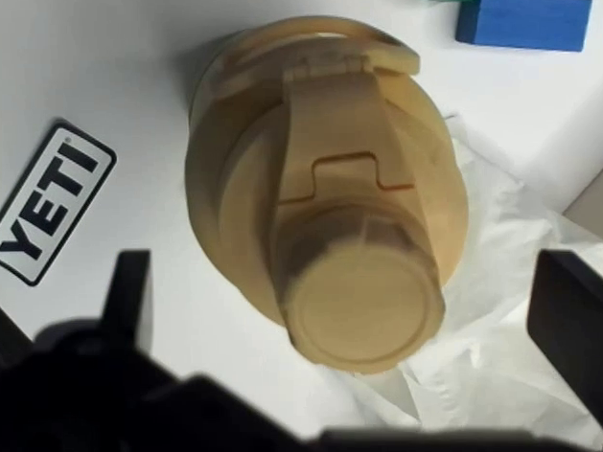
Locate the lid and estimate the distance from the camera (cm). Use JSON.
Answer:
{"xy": [365, 305], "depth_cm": 17.0}

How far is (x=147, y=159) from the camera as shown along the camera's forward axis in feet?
1.362

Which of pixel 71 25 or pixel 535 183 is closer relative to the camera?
pixel 71 25

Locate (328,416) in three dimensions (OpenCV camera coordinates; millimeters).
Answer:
(17, 128, 485)

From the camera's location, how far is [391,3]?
40.8 centimetres

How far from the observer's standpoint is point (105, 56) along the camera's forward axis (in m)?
0.392

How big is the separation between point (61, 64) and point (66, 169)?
0.063 m

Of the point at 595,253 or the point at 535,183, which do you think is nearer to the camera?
the point at 595,253

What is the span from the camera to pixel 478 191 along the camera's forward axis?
0.395 metres

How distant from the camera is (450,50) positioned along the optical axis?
42.2cm

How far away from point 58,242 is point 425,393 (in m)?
0.239

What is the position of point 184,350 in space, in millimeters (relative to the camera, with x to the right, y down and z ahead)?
(-77, 81, 458)

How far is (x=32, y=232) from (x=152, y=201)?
78mm

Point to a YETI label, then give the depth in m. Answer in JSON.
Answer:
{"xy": [48, 205], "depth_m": 0.415}

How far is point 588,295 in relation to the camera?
0.474 feet

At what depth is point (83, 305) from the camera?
17.27 inches

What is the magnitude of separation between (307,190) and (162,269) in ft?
0.912

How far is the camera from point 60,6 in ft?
1.248

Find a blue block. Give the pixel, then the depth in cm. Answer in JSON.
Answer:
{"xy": [524, 21], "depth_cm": 39.1}
